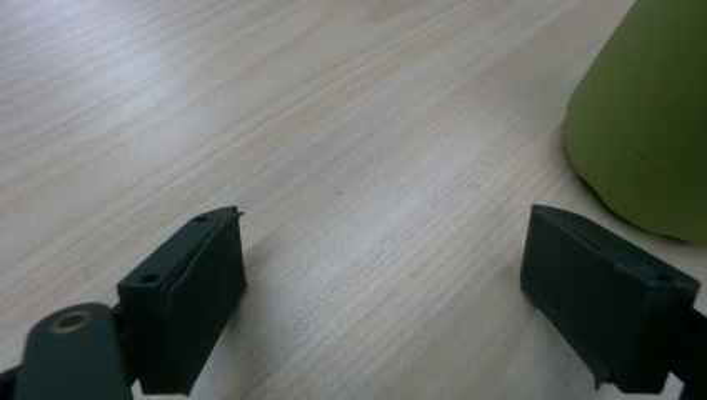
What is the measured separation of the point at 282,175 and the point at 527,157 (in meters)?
0.084

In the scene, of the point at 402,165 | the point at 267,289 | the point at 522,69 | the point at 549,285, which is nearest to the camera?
the point at 549,285

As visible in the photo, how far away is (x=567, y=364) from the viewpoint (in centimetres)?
9.3

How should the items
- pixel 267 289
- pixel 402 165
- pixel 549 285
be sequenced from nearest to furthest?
pixel 549 285 < pixel 267 289 < pixel 402 165

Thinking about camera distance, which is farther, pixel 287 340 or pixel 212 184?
pixel 212 184

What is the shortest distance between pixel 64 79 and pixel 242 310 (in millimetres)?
123

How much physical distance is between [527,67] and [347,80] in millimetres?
73

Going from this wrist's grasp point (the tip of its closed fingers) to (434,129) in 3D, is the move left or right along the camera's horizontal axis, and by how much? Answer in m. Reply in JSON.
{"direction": "right", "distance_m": 0.019}

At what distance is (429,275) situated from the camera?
105mm

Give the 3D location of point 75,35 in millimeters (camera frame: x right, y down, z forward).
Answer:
(-120, -71, 155)

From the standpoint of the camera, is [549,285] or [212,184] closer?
[549,285]

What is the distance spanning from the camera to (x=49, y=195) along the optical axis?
0.382 feet

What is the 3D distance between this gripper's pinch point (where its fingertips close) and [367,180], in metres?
0.016

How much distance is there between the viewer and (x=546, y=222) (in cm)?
8.0

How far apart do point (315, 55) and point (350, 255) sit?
0.088m

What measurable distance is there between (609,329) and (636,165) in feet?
0.179

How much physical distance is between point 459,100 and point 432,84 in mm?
13

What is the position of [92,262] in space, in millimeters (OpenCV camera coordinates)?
(-77, 18, 106)

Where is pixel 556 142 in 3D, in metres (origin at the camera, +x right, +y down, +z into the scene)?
(0.072, -0.021, 0.128)

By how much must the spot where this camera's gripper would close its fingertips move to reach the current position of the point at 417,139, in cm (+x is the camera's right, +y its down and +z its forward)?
(1.3, -2.9, 1.5)

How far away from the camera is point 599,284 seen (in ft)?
0.218

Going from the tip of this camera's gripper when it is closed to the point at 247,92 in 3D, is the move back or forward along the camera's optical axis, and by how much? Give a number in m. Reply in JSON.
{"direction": "forward", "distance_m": 0.026}

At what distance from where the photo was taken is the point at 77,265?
0.345 feet

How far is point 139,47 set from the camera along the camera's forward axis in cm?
15.2

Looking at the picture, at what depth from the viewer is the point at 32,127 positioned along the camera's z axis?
0.130 meters

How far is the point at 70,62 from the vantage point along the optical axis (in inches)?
5.79

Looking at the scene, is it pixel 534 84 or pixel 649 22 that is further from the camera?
pixel 534 84
